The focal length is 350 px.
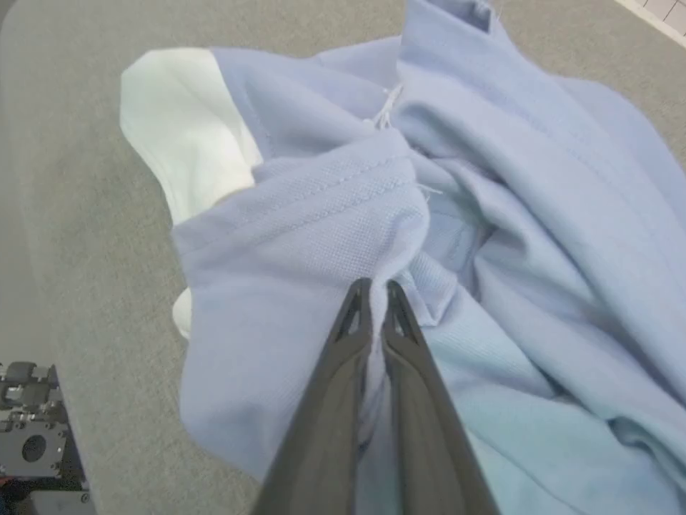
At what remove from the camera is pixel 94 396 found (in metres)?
0.157

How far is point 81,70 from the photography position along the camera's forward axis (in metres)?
0.246

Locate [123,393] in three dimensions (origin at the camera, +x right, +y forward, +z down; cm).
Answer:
(-9.5, 15.5, 5.9)

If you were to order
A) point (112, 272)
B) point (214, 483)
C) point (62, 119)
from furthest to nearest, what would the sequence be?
point (62, 119) → point (112, 272) → point (214, 483)

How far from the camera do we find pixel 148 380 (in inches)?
6.19

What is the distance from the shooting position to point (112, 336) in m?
0.169

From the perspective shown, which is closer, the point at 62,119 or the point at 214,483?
the point at 214,483

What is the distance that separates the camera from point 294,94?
16.7cm

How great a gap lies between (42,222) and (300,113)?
0.166m

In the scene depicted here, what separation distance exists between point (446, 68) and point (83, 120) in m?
0.225

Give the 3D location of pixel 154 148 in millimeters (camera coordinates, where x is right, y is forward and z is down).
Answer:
(-95, 182, -55)

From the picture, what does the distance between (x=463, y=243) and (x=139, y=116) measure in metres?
0.170

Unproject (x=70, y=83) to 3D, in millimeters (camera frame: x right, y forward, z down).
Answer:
(-187, 243, -120)

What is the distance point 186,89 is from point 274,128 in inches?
1.84

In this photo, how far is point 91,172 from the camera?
0.211 m

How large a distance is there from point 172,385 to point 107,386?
0.093 feet

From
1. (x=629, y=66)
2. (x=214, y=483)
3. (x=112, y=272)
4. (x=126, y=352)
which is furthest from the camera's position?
(x=629, y=66)

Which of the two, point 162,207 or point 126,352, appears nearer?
point 126,352

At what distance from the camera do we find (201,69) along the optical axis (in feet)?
0.551

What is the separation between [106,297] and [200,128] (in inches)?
3.78

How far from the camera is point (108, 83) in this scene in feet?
0.772

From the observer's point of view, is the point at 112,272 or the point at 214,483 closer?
the point at 214,483

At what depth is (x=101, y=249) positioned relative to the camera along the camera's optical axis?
19.1cm
